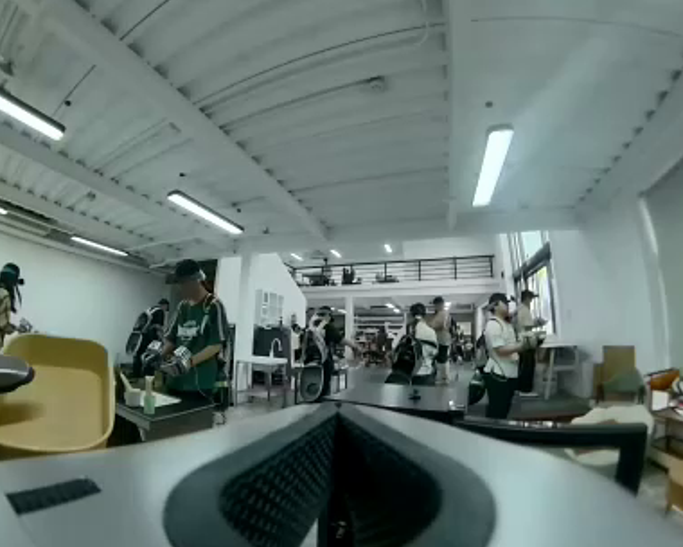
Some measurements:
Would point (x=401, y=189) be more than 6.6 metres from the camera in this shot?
No
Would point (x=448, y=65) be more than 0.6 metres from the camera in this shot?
Yes
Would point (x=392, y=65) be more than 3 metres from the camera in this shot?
No
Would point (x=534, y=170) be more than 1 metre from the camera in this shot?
Yes
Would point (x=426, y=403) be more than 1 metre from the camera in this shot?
No
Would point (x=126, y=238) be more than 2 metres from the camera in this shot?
Yes
